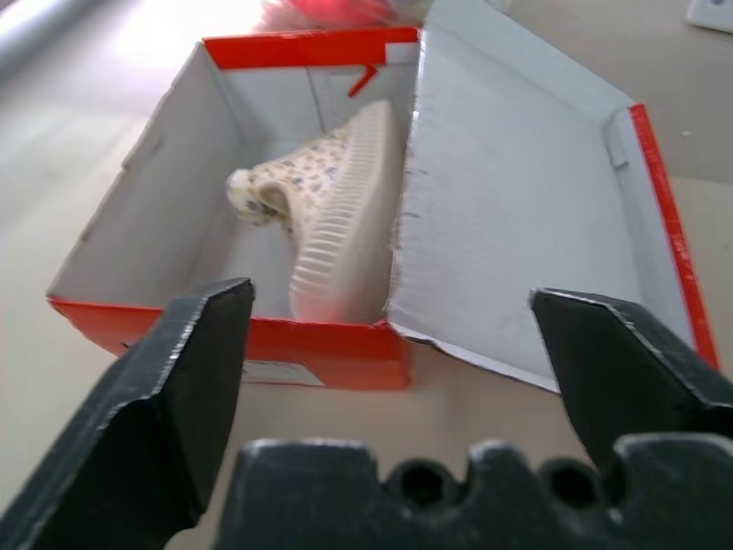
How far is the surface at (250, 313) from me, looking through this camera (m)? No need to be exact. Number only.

0.10

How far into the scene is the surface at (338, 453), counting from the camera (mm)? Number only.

55

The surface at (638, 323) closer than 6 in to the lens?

yep

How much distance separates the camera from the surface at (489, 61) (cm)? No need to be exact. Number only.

24

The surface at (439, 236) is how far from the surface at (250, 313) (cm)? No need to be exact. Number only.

8

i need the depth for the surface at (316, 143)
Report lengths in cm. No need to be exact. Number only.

25

